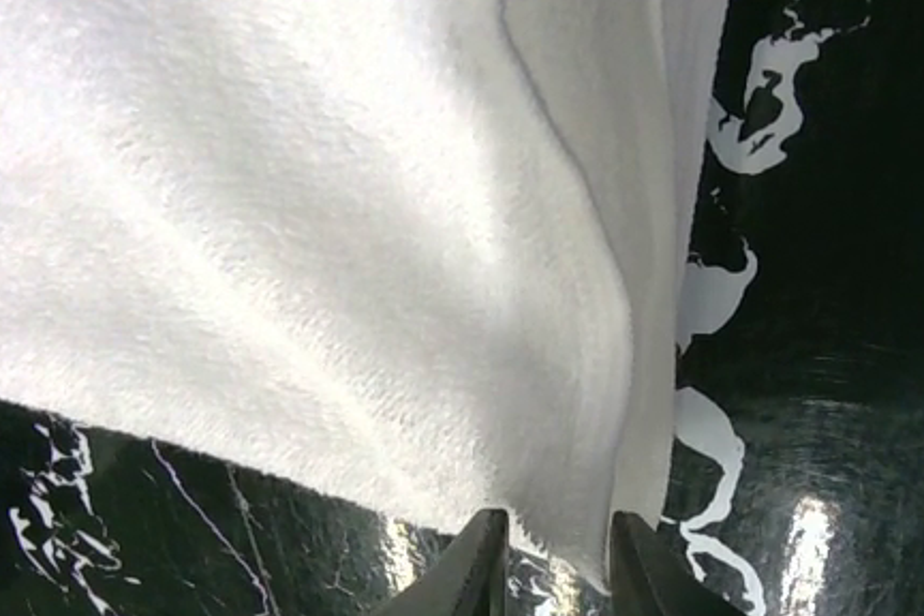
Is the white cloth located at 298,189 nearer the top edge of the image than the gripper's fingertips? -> Yes.
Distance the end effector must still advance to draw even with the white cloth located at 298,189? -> 0.044 m.
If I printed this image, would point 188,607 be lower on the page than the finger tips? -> Yes.
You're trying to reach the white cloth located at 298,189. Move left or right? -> Left.
